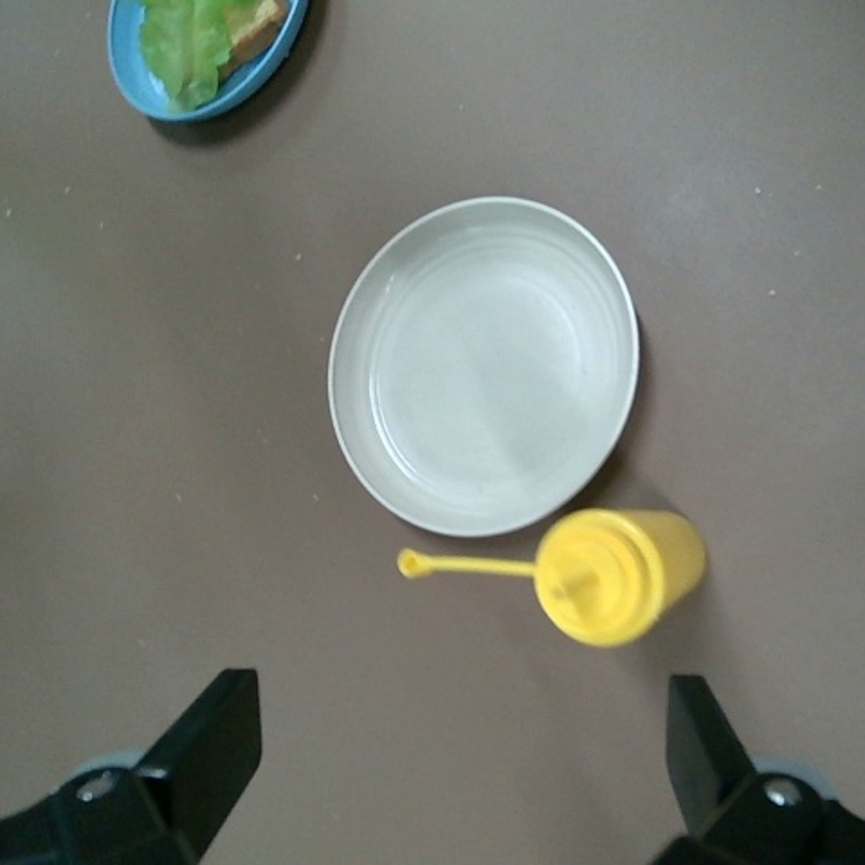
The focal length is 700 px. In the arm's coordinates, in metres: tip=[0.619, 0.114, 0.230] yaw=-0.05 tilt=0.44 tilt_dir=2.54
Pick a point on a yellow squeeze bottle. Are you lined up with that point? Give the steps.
Yellow squeeze bottle: at (610, 572)
Going straight down, the gripper lands at: (568, 634)
Error right in the picture ≈ 0.015 m
Error up in the picture ≈ 0.021 m
Picture right, in the arm's axes = (cos(yaw), sin(yaw)) = (cos(-0.05), sin(-0.05)) = (0.999, -0.050)
Picture up, in the arm's axes = (-sin(yaw), cos(yaw)) = (0.050, 0.999)
Move = error right × picture right + error up × picture up = 0.015 × (0.999, -0.050) + 0.021 × (0.050, 0.999) = (0.016, 0.020) m
Goal = tip + move = (0.619, 0.114) + (0.016, 0.020) = (0.635, 0.134) m
Length of the move = √(0.016² + 0.020²) = 0.026 m
Lined up (within 0.02 m)? 0.026 ≥ 0.02, so no
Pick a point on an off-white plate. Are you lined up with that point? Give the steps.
Off-white plate: at (485, 364)
Going straight down, the gripper lands at: (568, 634)
Error right in the picture ≈ -0.095 m
Error up in the picture ≈ 0.128 m
Picture right, in the arm's axes = (cos(yaw), sin(yaw)) = (cos(-0.05), sin(-0.05)) = (0.999, -0.050)
Picture up, in the arm's axes = (-sin(yaw), cos(yaw)) = (0.050, 0.999)
Move = error right × picture right + error up × picture up = -0.095 × (0.999, -0.050) + 0.128 × (0.050, 0.999) = (-0.089, 0.133) m
Goal = tip + move = (0.619, 0.114) + (-0.089, 0.133) = (0.530, 0.247) m
Length of the move = √((-0.089)² + 0.133²) = 0.160 m
Lined up (within 0.02 m)? 0.160 ≥ 0.02, so no
